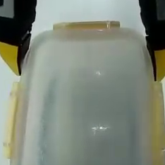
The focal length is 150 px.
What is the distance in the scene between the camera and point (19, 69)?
0.12m

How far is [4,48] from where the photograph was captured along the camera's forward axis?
0.10m

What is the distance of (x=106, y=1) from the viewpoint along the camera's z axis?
25.3 cm

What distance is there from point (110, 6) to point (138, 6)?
0.05 meters

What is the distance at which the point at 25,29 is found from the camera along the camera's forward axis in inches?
3.70

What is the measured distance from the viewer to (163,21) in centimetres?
7.1

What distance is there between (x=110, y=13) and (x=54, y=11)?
10.5cm

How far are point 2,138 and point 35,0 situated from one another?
177 mm

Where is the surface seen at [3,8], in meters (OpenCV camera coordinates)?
(-0.049, -0.048, 0.076)

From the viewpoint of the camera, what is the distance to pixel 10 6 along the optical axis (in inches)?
2.91

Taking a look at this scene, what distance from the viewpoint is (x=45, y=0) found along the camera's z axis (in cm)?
28.3

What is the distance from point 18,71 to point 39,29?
0.15m

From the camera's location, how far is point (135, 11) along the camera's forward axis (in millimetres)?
234

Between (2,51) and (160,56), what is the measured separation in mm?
117

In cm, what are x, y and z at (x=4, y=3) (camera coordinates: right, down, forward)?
(-4.7, -5.0, 7.3)

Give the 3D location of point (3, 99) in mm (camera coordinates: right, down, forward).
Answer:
(-118, 22, 199)

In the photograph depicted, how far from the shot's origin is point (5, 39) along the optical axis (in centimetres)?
9.7

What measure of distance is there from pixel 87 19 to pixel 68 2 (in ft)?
0.24
